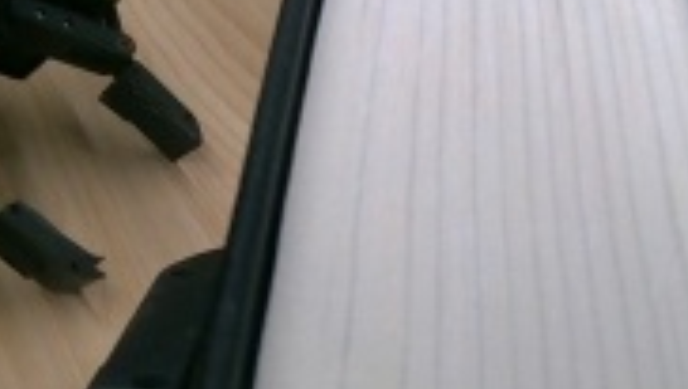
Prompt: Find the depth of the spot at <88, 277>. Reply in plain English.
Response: Its depth is about 279 mm.

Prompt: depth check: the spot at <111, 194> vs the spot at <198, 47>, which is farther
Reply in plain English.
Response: The spot at <198, 47> is the farther one.

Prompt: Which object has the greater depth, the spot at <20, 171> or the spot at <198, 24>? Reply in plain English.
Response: It would be the spot at <198, 24>.

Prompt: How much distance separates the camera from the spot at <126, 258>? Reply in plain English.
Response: About 307 mm.

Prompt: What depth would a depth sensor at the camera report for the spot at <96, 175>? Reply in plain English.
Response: The spot at <96, 175> sits about 333 mm away.

